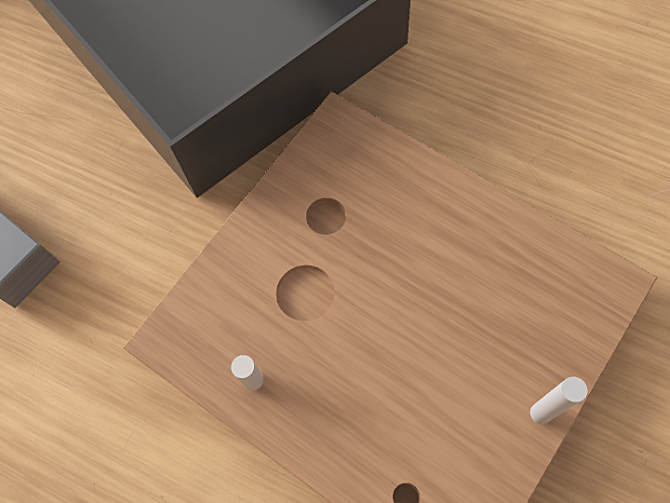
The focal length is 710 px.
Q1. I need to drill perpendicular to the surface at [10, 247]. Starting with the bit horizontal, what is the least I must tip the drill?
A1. 90°.

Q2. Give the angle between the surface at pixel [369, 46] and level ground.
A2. 90°.

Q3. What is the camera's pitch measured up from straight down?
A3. 22°.

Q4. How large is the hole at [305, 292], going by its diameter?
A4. 1 in.

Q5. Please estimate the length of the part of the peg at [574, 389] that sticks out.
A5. 2 in.

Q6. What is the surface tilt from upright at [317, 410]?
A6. 90°.

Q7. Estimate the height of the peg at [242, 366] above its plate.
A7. 1 in.

